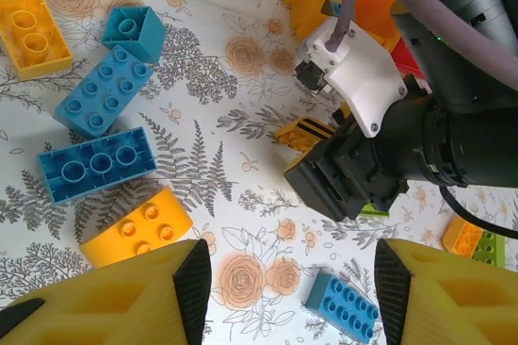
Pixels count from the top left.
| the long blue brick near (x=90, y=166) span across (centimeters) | 3.1 |
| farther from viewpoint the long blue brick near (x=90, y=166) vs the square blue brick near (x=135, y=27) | square blue brick |
